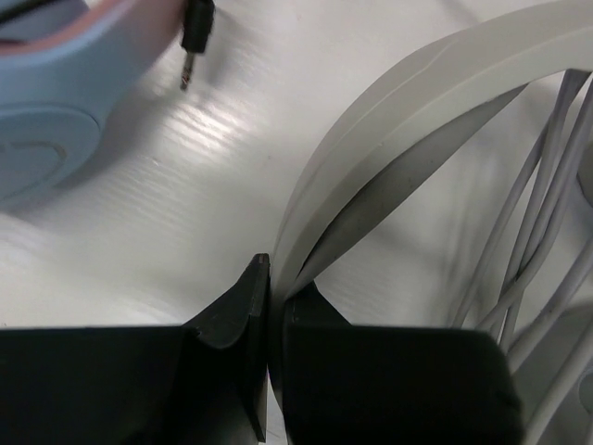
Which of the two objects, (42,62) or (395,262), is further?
(395,262)

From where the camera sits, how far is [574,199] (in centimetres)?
17.8

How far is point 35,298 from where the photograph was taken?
148 millimetres

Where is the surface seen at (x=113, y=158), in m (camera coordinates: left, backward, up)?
(0.073, -0.144, 0.027)

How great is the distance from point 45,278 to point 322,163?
0.13m

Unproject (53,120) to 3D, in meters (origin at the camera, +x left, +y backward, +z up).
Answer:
(0.063, -0.093, 0.027)

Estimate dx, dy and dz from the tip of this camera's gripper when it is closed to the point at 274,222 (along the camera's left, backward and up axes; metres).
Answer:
(0.003, -0.008, 0.018)

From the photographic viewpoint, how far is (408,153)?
0.09m

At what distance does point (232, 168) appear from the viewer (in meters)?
0.15

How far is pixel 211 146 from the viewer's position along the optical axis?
0.15m

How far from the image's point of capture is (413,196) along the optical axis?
0.17m

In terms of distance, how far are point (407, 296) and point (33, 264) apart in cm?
16.2

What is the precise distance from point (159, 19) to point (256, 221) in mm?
82

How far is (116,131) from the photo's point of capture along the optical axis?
143 millimetres

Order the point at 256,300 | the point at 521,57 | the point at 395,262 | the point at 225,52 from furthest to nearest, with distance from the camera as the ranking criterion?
the point at 395,262, the point at 225,52, the point at 256,300, the point at 521,57

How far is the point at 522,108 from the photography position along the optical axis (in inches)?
6.55

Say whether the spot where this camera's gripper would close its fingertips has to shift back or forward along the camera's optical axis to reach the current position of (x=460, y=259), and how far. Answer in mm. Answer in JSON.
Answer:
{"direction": "forward", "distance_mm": 24}

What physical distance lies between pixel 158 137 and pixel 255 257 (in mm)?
62

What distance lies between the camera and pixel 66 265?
14.8 centimetres

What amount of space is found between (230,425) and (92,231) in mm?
114

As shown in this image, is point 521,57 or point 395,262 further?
point 395,262

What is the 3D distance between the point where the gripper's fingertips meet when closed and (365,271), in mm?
42

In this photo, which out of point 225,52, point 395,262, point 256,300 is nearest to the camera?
point 256,300

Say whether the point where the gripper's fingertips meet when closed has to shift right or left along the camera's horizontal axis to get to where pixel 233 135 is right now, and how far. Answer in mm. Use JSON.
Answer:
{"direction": "left", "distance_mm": 20}

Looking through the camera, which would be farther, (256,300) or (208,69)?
(208,69)

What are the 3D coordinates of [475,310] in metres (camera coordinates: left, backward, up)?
(-0.089, -0.180, -0.042)

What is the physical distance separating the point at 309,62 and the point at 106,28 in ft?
0.27
